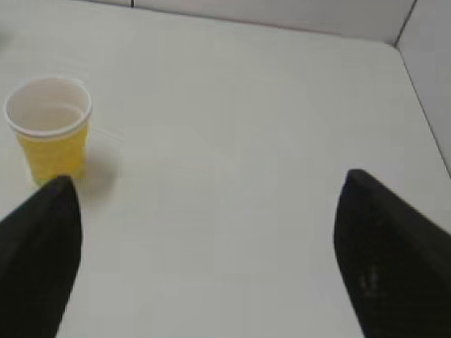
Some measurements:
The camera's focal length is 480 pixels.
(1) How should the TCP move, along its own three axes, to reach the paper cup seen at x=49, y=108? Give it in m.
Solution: Left 0.143 m, down 0.106 m, forward 0.309 m
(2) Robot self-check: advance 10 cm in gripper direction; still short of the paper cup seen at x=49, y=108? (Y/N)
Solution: Y
